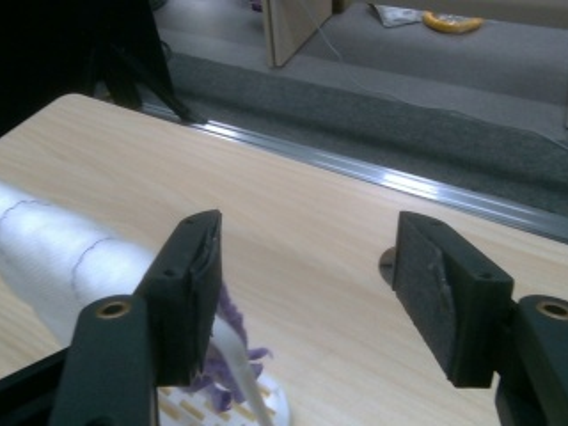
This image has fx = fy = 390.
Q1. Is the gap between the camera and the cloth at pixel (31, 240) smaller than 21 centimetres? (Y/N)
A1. Y.

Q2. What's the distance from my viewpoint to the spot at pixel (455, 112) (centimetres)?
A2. Maybe 145.1 centimetres.

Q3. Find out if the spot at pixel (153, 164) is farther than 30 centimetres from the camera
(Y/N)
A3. Y.

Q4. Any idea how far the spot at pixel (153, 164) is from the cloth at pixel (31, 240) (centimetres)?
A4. ~33.3 centimetres

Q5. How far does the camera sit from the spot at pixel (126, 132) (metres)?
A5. It's 0.502 metres away.

